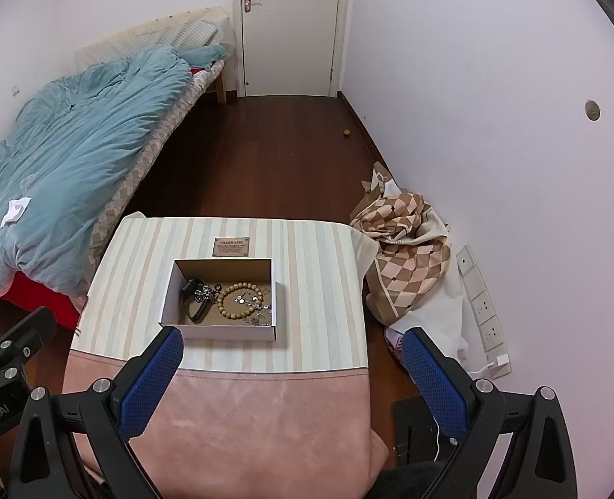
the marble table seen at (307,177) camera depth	Not found.
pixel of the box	(174,281)
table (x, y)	(319,262)
